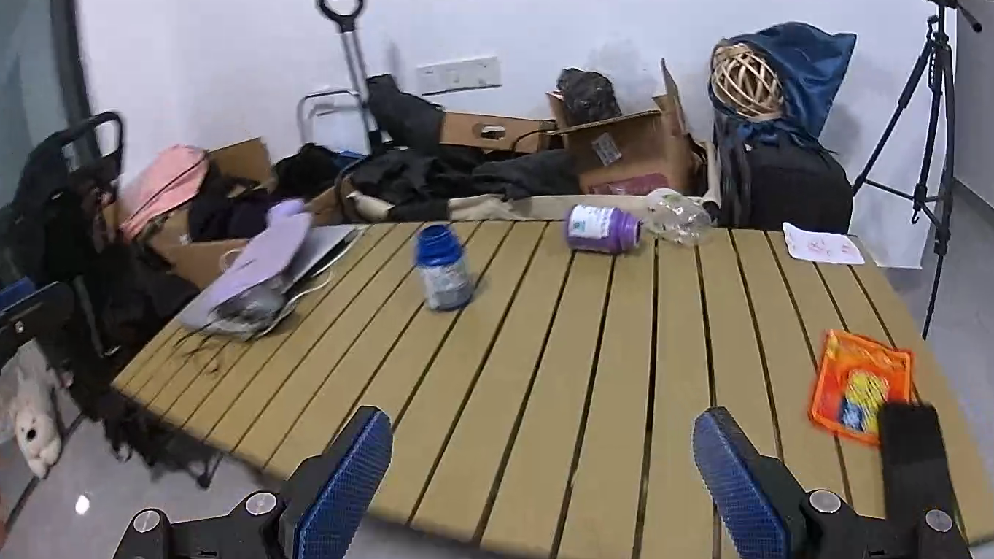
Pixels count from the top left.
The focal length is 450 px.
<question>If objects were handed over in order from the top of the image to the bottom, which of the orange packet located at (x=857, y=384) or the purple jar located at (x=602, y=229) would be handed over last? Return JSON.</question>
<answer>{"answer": "the orange packet"}</answer>
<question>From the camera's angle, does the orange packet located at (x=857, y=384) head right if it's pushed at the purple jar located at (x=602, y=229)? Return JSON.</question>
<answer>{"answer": "no"}</answer>
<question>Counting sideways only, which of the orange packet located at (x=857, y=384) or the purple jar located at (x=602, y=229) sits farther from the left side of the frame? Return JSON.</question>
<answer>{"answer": "the orange packet"}</answer>
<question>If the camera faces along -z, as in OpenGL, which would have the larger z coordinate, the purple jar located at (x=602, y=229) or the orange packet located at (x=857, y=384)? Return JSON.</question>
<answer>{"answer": "the orange packet"}</answer>
